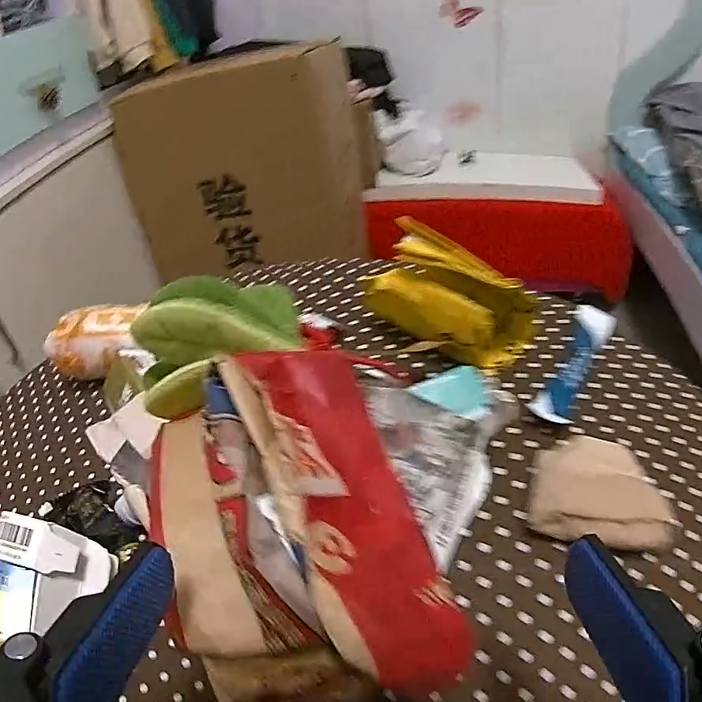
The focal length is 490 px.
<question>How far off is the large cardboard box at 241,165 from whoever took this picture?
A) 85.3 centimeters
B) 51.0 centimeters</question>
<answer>A</answer>
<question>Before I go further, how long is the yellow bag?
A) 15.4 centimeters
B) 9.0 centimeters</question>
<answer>B</answer>
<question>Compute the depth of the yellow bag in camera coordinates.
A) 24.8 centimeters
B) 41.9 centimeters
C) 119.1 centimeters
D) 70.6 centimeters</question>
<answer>A</answer>
